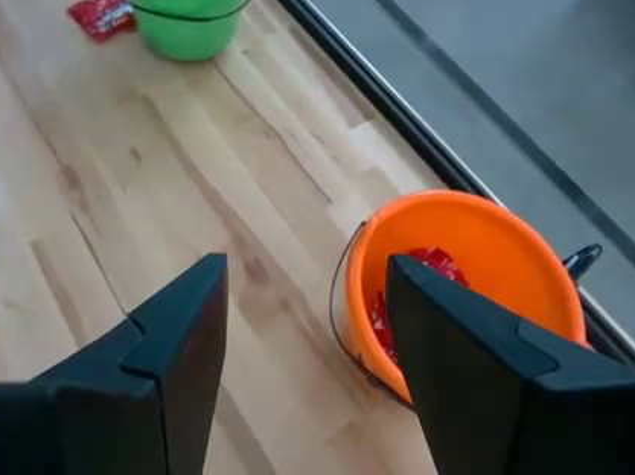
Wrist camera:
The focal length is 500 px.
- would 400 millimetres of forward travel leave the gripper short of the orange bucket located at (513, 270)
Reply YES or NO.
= NO
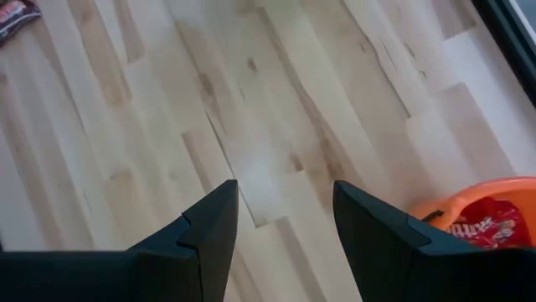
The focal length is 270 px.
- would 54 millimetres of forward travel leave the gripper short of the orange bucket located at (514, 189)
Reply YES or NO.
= YES
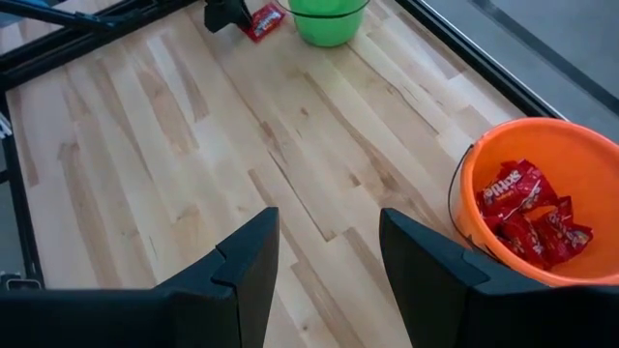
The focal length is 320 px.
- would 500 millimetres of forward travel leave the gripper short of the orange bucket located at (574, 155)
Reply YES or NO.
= NO
